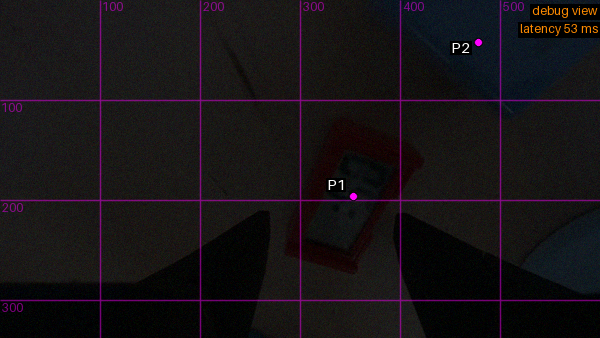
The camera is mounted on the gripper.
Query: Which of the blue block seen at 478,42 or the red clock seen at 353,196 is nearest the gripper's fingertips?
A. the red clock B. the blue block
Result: A.
